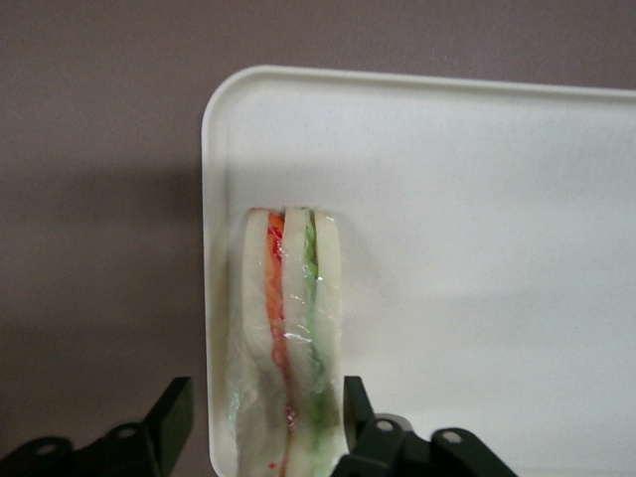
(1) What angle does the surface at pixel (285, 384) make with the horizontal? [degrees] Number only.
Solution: 19
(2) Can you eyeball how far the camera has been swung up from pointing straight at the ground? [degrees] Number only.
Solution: 13
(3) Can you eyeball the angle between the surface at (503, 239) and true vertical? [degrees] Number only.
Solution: 90
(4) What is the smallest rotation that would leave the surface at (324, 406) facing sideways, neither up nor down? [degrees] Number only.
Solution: 55
